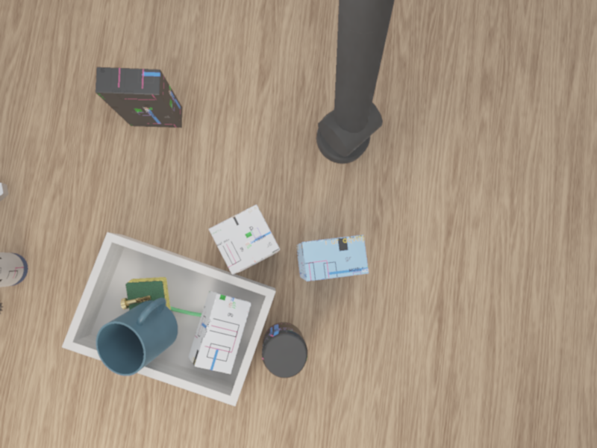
> Depth reading at the bolt located at 127,302?
Approx. 0.749 m.
> Which object has the greater depth, the point at 435,95 or the box located at 332,257?
The point at 435,95.
> How far off is the point at 97,311 from whoever took this picture?
Approx. 0.789 m.
> Along the viewing direction, how far away is the point at 268,350?
Approx. 0.700 m.
> is the point at 192,304 further away than 1.3 m from cam
Write 1 for yes and 0 for no.
0
> Compute the depth of the point at 461,78 in camera coordinates.
Approx. 0.880 m.
